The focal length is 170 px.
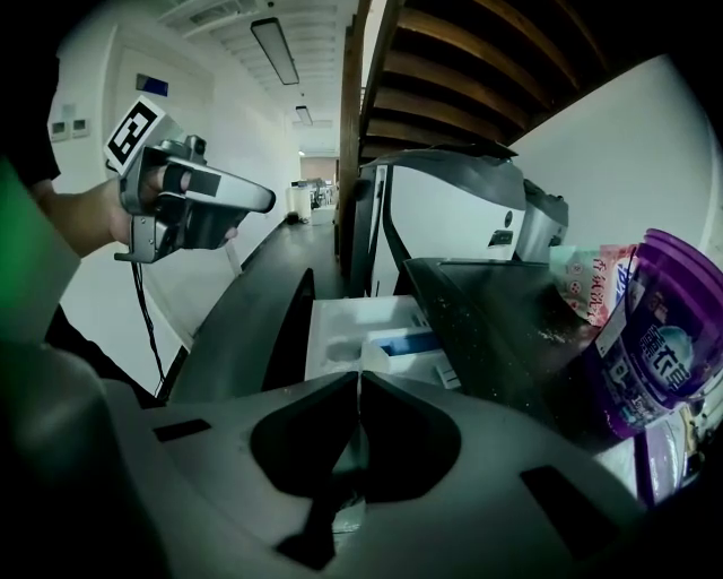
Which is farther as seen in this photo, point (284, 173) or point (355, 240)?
point (284, 173)

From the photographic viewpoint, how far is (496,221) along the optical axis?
0.387 m

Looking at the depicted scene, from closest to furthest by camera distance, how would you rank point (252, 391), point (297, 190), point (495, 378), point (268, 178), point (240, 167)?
point (495, 378) → point (252, 391) → point (240, 167) → point (268, 178) → point (297, 190)

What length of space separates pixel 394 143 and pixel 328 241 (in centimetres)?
173.1

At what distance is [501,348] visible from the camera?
0.130 metres

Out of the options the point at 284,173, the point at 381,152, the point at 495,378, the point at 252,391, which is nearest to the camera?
the point at 495,378

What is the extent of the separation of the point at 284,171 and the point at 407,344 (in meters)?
4.181

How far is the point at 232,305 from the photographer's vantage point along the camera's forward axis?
1.315m

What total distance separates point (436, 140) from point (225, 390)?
2362 millimetres

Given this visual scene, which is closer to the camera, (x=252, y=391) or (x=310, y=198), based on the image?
(x=252, y=391)

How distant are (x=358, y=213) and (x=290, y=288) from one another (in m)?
1.088

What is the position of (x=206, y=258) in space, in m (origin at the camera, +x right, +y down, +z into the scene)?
(-1.333, -0.264, 1.180)

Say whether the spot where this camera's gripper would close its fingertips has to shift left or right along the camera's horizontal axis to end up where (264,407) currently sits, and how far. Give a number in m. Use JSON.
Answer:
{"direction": "left", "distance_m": 0.031}

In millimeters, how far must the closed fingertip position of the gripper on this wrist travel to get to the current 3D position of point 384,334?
117

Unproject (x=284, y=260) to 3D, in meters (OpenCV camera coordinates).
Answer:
(-0.959, -0.357, 2.062)

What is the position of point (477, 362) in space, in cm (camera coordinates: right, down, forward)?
(10.0, 6.2, 12.1)

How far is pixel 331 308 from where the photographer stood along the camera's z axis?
246 millimetres

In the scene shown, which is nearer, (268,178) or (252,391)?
(252,391)

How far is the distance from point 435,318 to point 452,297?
4.8 centimetres

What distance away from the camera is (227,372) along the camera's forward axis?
2.687 ft

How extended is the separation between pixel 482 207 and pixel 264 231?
2.984 meters

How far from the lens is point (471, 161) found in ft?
1.081

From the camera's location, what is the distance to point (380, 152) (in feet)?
4.289

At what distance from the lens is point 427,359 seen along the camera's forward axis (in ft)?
0.622

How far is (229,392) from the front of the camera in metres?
0.722

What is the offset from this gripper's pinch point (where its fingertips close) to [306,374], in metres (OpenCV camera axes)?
(-0.047, 0.035, 0.053)

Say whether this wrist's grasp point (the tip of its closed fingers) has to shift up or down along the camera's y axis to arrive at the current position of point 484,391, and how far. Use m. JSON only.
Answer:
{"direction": "down", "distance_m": 0.025}
